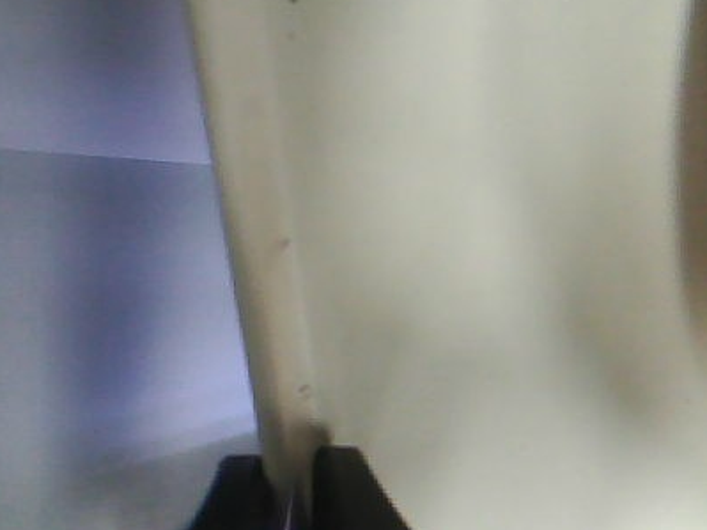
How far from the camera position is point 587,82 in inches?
5.00

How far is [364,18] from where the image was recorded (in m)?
0.12

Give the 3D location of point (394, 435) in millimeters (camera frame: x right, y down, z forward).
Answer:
(6, 25, 130)

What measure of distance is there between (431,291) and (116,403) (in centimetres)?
92.6

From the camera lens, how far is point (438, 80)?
0.12 m

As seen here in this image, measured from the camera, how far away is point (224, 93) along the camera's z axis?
12.0cm

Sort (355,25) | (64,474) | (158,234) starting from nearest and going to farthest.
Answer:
(355,25) → (64,474) → (158,234)

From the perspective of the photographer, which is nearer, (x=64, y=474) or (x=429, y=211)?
(x=429, y=211)

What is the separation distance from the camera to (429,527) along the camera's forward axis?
0.437 feet

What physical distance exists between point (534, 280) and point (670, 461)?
3.7 cm

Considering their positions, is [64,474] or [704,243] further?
[64,474]

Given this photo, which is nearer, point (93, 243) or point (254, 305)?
point (254, 305)

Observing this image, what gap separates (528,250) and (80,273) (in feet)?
3.02

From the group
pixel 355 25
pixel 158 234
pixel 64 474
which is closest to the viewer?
pixel 355 25

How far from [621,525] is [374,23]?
85 mm

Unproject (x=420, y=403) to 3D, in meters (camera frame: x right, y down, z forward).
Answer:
(0.010, 0.020, 0.130)

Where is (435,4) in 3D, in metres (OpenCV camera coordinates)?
(0.011, -0.035, 0.121)

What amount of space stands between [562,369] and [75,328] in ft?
3.04

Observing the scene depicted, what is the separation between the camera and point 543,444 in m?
0.13

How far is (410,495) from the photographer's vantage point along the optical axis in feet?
0.43

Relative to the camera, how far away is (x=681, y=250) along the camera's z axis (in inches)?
5.26

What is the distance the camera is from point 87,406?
39.13 inches
